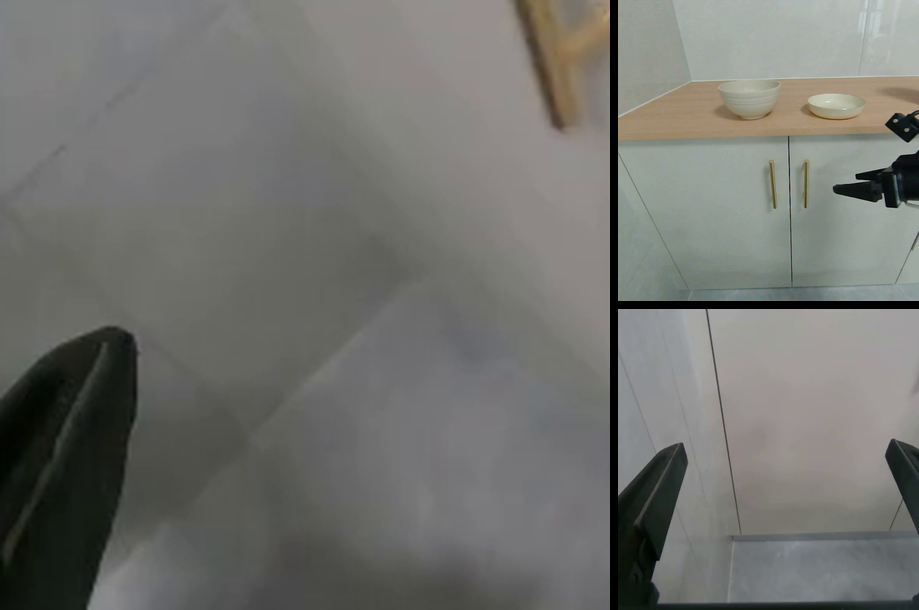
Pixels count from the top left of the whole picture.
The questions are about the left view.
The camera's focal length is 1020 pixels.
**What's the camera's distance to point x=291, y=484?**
Approximately 39.8 inches.

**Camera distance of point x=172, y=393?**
Approximately 37.0 inches.

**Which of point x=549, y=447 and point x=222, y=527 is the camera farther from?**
Point x=222, y=527.

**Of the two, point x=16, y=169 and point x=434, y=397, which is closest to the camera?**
Point x=16, y=169.

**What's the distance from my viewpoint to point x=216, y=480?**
Approximately 40.9 inches.

